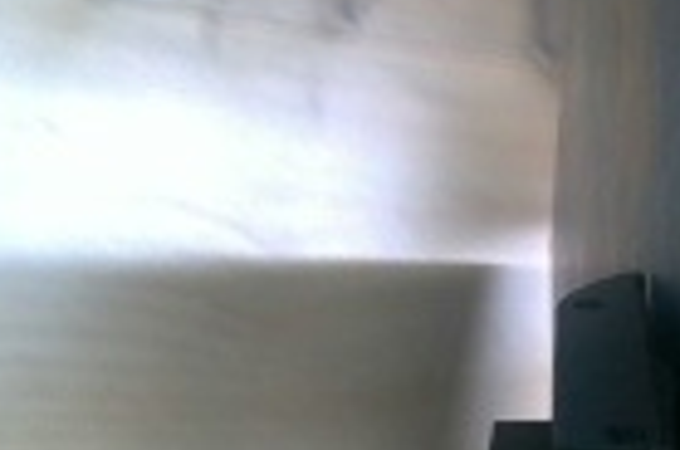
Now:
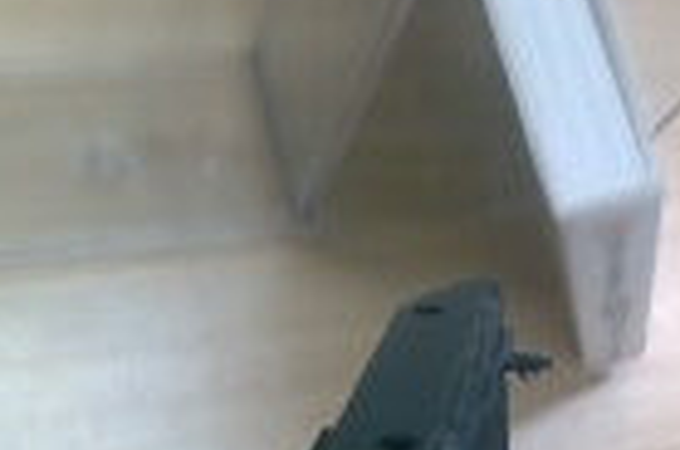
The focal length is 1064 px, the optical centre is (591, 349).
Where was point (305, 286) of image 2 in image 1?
[537, 86]
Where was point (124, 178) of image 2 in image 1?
out of view
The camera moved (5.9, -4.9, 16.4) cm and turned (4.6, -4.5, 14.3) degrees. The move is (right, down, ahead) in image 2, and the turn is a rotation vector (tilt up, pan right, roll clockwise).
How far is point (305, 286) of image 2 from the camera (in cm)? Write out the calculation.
Match in image 1: (537, 86)
Lens distortion: small
Corrected for the turn = (537, 86) rotated by (-4.6, 4.5, -14.3) degrees = (568, 186)
Disparity in x = 568 - 305 = 263 px
Pixels from centre = 568 - 591 = -23 px
Depth = (focal length × move right - pixels from centre × move ahead) / disparity = (1064 × 5.9 - (-23) × 16.4) / 263 = (6277.6 - (-377.2)) / 263 = 6654.8 / 263 = 25.3 cm
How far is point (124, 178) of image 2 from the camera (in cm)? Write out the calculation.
Match in image 1: out of view, so can't triangulate
Depth ≈ 24.1 cm
